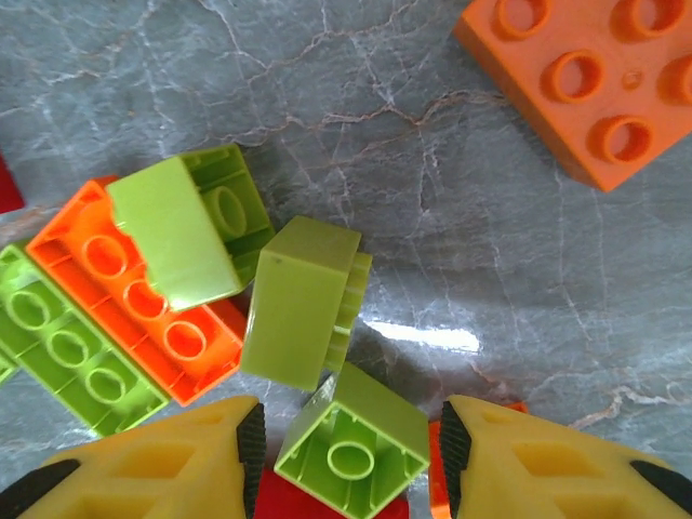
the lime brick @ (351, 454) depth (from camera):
12 cm
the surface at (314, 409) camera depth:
12 cm
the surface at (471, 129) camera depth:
10 cm
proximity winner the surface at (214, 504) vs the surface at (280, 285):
The surface at (214, 504)
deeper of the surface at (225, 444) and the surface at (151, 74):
The surface at (151, 74)
